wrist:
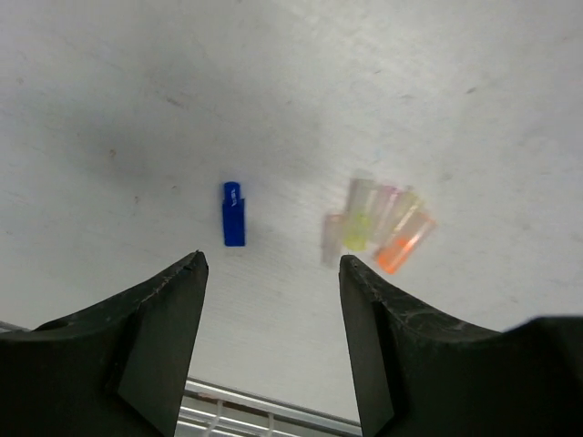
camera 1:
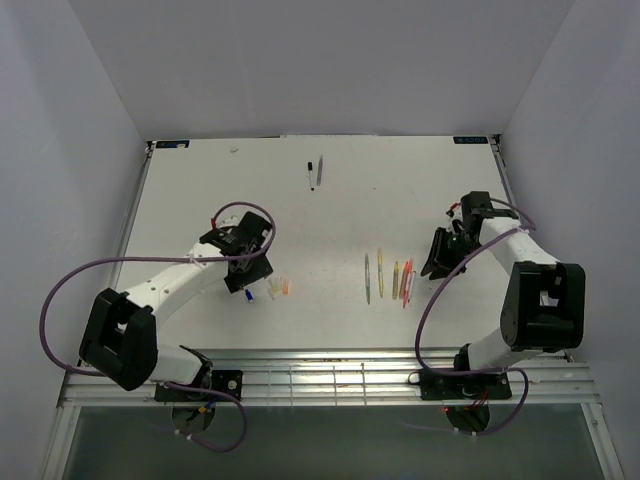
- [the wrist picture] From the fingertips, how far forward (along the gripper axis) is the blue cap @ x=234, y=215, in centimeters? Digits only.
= 4.2
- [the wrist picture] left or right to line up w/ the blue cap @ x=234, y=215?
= left
